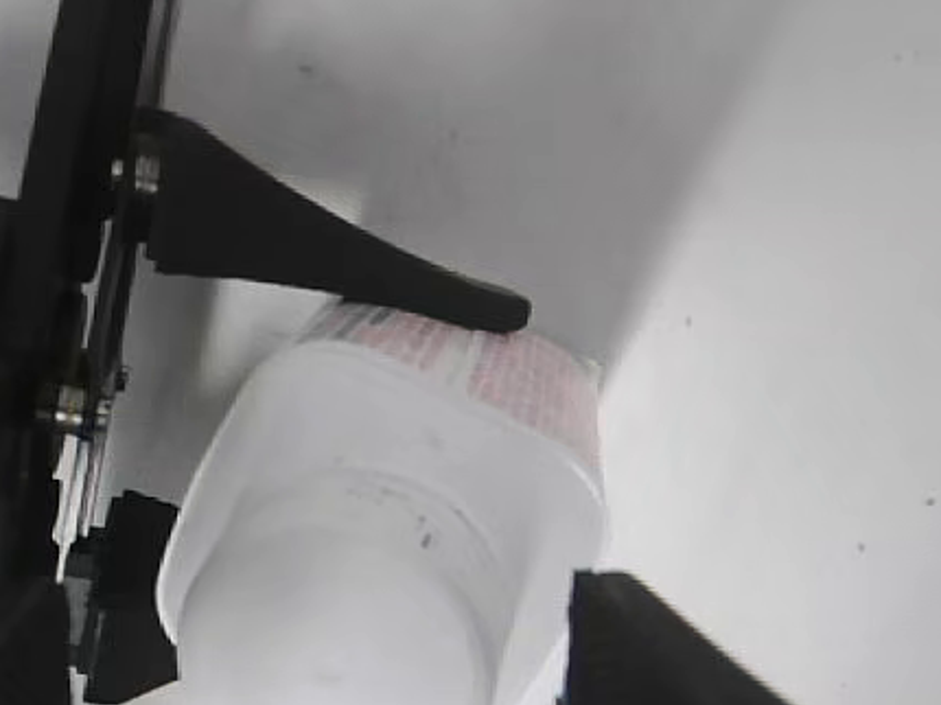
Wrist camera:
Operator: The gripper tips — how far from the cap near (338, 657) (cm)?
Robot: Approx. 0.3 cm
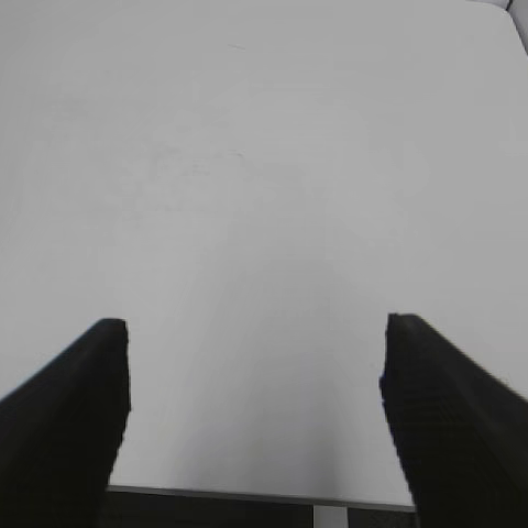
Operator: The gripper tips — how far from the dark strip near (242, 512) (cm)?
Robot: Approx. 25.2 cm
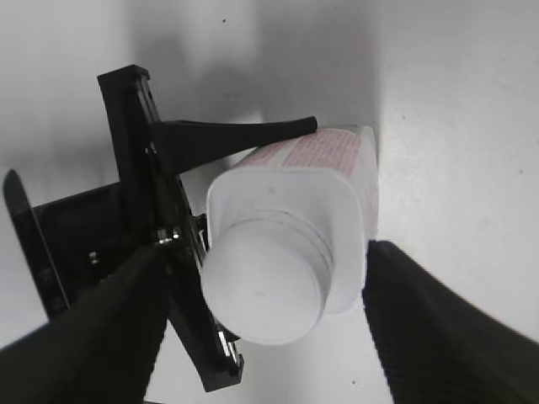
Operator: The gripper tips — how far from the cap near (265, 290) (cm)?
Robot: Approx. 0.8 cm
